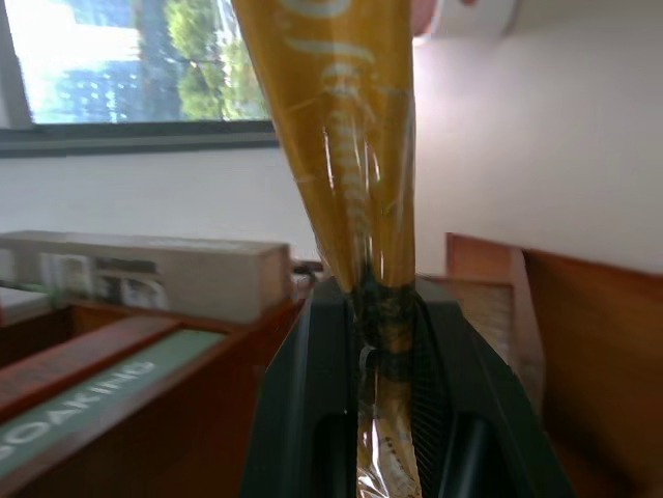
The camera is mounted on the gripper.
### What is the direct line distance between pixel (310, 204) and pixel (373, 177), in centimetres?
1.3 centimetres

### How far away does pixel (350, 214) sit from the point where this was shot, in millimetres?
75 millimetres

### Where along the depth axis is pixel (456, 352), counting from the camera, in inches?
2.7 inches

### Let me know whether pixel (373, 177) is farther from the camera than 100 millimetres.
no

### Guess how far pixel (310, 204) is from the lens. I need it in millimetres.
76 millimetres

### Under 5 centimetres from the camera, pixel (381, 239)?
no

